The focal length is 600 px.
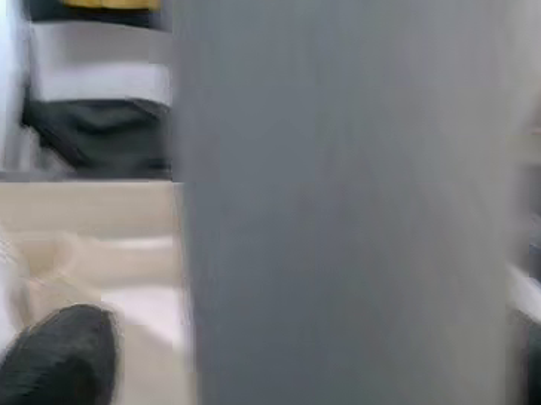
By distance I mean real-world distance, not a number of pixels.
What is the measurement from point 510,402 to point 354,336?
0.021 m

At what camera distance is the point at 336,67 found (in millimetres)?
58

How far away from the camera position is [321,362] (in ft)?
0.197

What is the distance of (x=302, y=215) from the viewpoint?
5.9cm

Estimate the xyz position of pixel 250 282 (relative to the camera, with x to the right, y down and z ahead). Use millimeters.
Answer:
(-2, 8, 61)

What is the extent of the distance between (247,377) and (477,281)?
0.025m

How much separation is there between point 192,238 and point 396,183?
0.022m

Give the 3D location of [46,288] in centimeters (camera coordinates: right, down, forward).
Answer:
(-11.0, 4.2, 28.8)

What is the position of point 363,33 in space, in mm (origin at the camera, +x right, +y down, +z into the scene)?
(8, -16, 58)

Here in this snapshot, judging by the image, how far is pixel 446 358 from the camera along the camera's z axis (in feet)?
0.200

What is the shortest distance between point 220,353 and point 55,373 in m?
0.023

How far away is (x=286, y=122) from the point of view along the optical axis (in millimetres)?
59

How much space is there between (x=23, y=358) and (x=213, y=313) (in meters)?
0.029

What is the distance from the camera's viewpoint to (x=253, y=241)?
2.38 inches

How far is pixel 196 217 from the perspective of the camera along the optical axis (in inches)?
2.48

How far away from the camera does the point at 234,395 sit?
6.3 cm

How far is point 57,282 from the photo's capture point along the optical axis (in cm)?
29.3
